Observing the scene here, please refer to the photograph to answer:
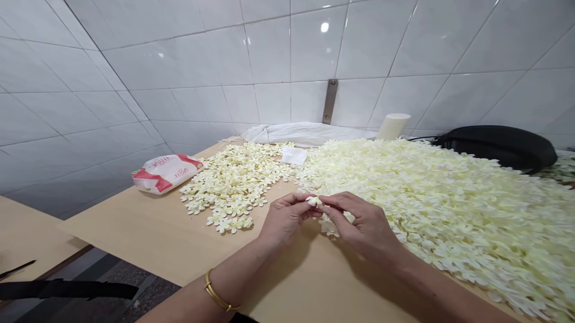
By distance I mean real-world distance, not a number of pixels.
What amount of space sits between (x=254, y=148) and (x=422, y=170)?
1.566 feet

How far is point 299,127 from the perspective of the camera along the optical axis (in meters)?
0.562

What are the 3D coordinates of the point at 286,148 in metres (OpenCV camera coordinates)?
(0.012, -0.056, 0.455)

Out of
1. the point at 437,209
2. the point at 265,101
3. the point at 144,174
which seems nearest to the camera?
the point at 437,209

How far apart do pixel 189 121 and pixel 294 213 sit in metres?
0.887

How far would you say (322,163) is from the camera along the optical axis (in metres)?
0.404

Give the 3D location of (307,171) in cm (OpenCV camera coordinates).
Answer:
(7.0, 3.5, 39.9)

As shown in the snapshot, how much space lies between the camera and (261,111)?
615mm

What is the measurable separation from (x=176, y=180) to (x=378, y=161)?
1.675ft

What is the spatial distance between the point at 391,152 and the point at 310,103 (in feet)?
1.171

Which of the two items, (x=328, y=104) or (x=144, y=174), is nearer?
(x=144, y=174)

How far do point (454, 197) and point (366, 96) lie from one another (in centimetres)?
43.6

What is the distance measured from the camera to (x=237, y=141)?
0.658 m

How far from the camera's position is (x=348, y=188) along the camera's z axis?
302 mm

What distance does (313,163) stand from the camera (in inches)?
16.80

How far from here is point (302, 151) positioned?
0.438 metres

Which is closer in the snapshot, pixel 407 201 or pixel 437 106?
pixel 407 201

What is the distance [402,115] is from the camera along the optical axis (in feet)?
1.368

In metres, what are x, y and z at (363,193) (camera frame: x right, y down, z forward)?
(0.159, 0.083, 0.276)

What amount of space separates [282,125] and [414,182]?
481 millimetres

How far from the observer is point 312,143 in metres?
0.585

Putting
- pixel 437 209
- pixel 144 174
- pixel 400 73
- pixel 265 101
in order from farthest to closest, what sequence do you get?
pixel 265 101 → pixel 400 73 → pixel 144 174 → pixel 437 209

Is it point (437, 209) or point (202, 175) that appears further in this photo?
point (202, 175)
